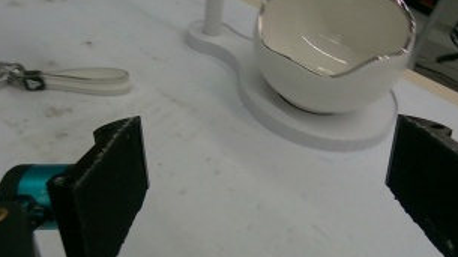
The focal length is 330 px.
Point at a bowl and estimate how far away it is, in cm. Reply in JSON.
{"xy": [332, 44], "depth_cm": 33.0}
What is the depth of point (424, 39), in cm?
161.8
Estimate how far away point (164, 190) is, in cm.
23.8
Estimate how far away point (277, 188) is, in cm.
25.4
